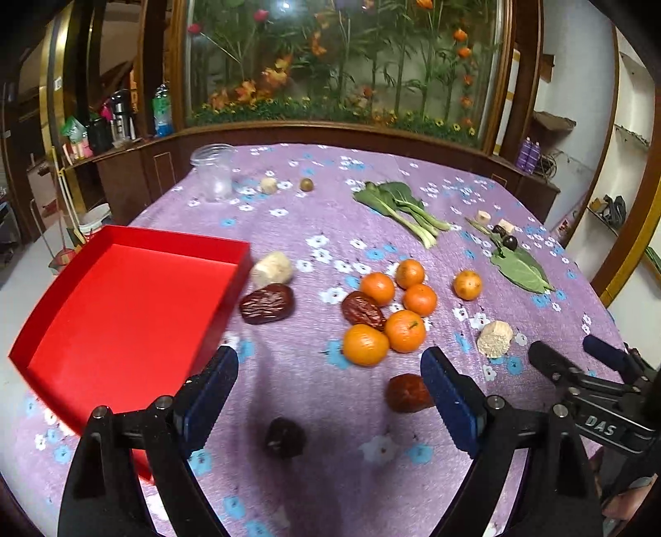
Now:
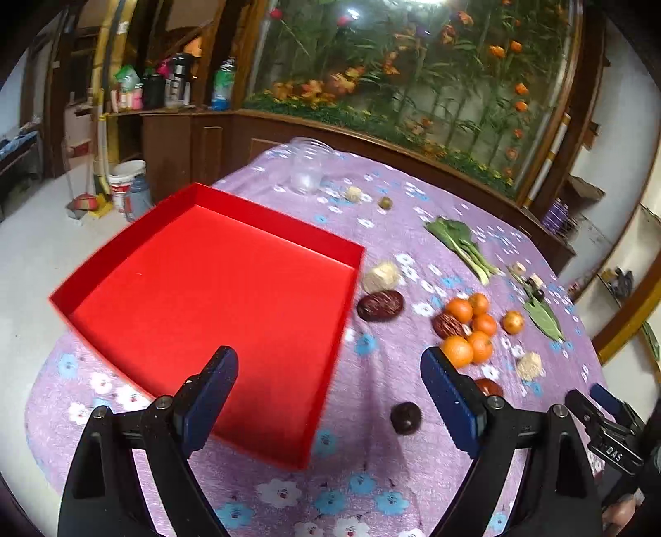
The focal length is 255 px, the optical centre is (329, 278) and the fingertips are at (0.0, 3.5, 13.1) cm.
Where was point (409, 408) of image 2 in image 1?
[282, 425]
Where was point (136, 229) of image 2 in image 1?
[63, 279]
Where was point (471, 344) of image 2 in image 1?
[385, 330]
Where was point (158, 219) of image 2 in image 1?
[81, 265]
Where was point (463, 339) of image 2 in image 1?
[371, 326]
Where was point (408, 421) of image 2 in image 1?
[273, 441]
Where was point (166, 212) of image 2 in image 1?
[86, 257]
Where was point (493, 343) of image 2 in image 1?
[434, 319]
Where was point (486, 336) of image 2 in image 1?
[412, 315]
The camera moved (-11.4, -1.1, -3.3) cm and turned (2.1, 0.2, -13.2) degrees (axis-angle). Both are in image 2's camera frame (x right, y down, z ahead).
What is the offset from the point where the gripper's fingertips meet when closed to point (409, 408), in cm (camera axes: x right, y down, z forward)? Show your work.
In image 1: (282, 425)
Lens distortion: too large to triangulate
Depth ≈ 17.2 cm
Right of the camera ≈ 6.2 cm
Down from the camera ≈ 10.1 cm
Offset = (right, down, depth) − fingertips = (6.2, 10.1, 17.2) − (0.0, 3.5, 13.1) = (6.2, 6.6, 4.1) cm
Would closing now pinch that exact spot? no
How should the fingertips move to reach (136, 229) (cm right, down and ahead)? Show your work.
In image 1: (63, 279)
Lens distortion: too large to triangulate
Depth ≈ 20.4 cm
Right of the camera ≈ -20.0 cm
Down from the camera ≈ -5.1 cm
Offset = (right, down, depth) − fingertips = (-20.0, -5.1, 20.4) − (0.0, 3.5, 13.1) = (-20.0, -8.6, 7.3) cm
Would closing now pinch that exact spot? no
